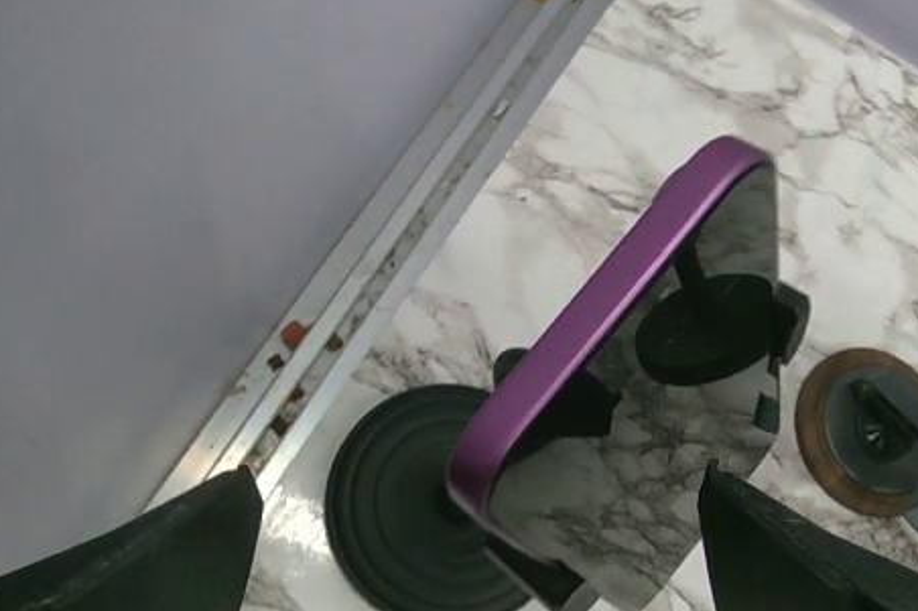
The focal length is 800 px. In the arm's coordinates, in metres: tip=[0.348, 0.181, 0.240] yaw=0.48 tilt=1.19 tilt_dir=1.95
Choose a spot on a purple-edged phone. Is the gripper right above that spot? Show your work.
Purple-edged phone: at (638, 386)
Where the gripper would land: (477, 493)
Error right in the picture: about 0.020 m
Error up in the picture: about 0.013 m
Picture right, in the arm's axes = (cos(yaw), sin(yaw)) = (cos(0.48), sin(0.48)) = (0.887, 0.462)
Picture up, in the arm's axes = (-sin(yaw), cos(yaw)) = (-0.462, 0.887)
Move = error right * picture right + error up * picture up = 0.020 * (0.887, 0.462) + 0.013 * (-0.462, 0.887) = (0.012, 0.021) m
New position = tip + move = (0.348, 0.181) + (0.012, 0.021) = (0.360, 0.202) m
Length of the move = sqrt(0.012^2 + 0.021^2) = 0.024 m
Lined up (within 0.02 m)? 0.024 >= 0.02, so no
